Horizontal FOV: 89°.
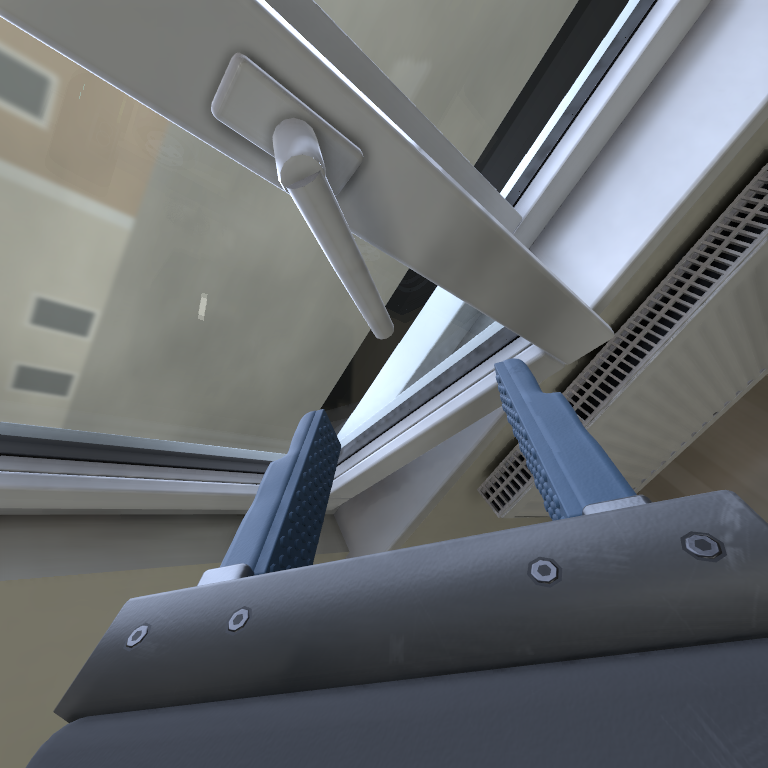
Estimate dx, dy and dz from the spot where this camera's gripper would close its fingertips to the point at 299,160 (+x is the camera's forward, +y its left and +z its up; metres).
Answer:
(0.005, 0.046, 0.102)

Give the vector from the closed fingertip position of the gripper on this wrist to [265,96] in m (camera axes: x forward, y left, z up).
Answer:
(0.014, 0.063, 0.134)

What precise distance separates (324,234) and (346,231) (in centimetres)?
1.2

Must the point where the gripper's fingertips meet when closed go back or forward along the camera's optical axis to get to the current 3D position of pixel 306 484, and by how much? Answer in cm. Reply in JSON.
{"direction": "back", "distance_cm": 3.1}

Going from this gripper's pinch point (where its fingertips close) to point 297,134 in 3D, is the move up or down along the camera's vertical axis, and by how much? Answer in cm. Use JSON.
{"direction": "up", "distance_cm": 11.7}

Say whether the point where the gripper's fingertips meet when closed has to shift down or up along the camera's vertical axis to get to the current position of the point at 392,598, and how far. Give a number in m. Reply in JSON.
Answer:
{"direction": "down", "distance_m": 0.024}

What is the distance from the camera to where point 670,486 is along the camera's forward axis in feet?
3.963

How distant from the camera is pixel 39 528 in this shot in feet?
1.560

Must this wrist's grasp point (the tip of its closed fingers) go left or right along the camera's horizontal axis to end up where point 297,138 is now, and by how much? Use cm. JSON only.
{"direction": "left", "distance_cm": 4.8}

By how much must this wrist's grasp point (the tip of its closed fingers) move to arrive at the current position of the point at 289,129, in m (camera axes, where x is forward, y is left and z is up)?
(0.015, 0.053, 0.121)

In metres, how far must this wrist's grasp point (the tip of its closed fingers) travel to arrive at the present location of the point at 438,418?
0.370

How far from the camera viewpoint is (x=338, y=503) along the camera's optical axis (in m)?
0.706

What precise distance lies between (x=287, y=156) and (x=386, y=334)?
4.96 inches

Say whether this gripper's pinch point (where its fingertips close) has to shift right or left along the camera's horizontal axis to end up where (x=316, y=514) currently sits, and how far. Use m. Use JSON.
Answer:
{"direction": "left", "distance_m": 0.033}

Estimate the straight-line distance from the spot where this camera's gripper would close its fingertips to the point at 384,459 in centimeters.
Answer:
43.9

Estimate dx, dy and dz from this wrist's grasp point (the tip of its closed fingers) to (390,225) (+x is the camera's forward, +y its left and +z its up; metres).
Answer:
(0.093, 0.007, 0.111)

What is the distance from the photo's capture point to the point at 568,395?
661 mm

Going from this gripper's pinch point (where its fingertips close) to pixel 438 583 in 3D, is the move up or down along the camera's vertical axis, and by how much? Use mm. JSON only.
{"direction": "down", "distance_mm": 21}

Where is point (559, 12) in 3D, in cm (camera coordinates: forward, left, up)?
(200.6, -91.5, 193.6)
